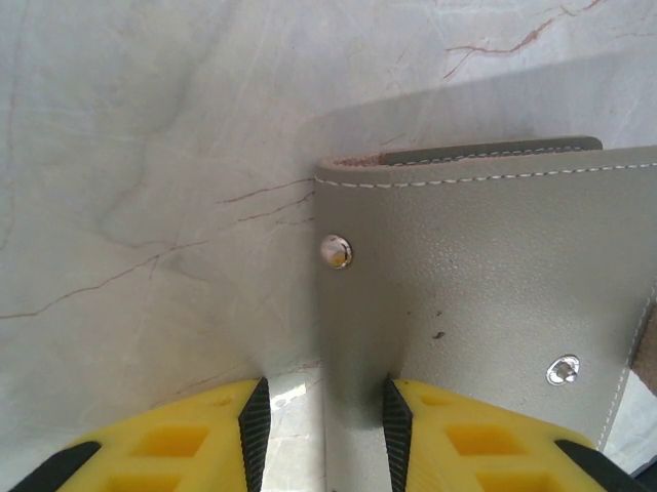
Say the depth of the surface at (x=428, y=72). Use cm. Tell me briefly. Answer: The surface at (x=428, y=72) sits 8.0 centimetres from the camera.
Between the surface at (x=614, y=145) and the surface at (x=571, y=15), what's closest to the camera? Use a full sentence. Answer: Weighing the surface at (x=614, y=145) against the surface at (x=571, y=15) for camera distance, the nearer is the surface at (x=571, y=15).
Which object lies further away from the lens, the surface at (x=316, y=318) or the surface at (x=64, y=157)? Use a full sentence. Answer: Given the surface at (x=316, y=318) and the surface at (x=64, y=157), the farther one from the lens is the surface at (x=316, y=318).
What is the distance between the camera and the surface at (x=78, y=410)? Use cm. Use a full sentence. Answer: Looking through the camera, the surface at (x=78, y=410) is about 7.5 centimetres away.
